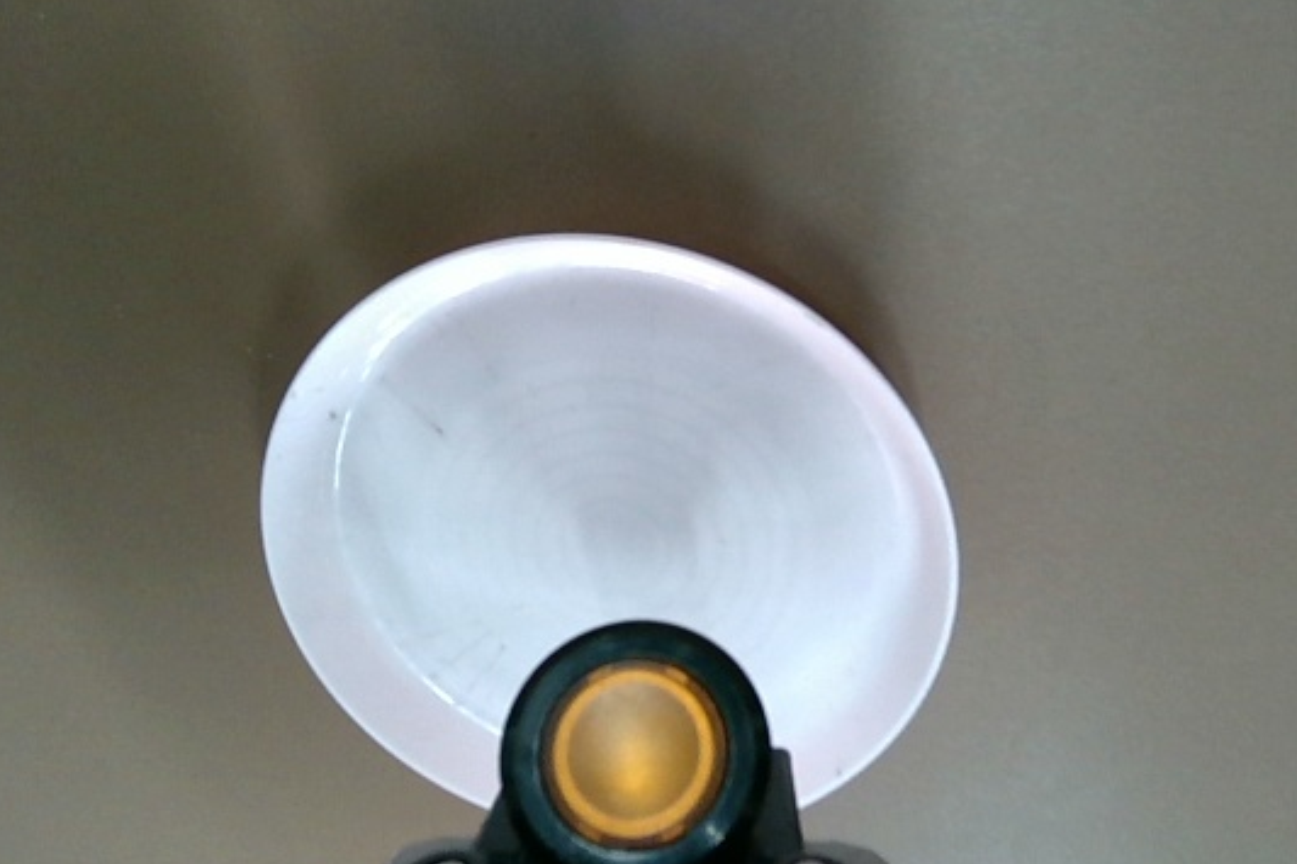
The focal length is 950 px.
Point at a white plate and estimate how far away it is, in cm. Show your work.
Location: (556, 436)
Endpoints: (263, 522), (950, 517)
Apparent span = √((950 - 263)² + (522 - 517)²) = 687 px
Actual span ≈ 17.8 cm
Distance = focal length × actual span / apparent span = 950 × 17.8 / 687 = 24.6 cm
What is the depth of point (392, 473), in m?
0.250
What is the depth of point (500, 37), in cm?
20.8
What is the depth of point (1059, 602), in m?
0.259
